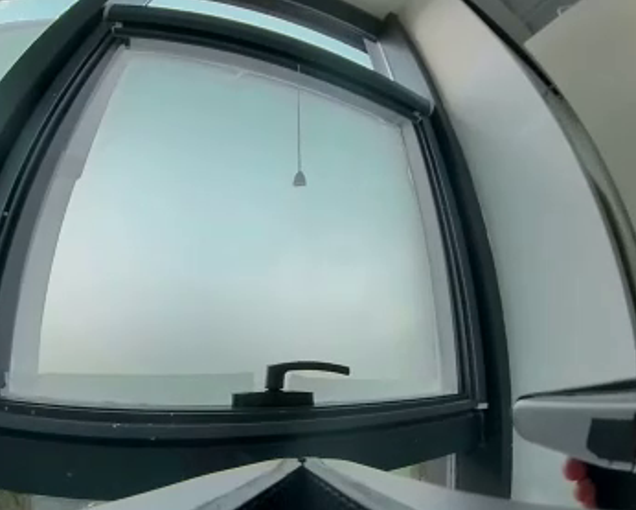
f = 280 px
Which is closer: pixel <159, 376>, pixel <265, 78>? pixel <159, 376>
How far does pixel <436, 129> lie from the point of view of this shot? around 0.770 metres
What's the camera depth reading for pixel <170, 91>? around 0.532 metres
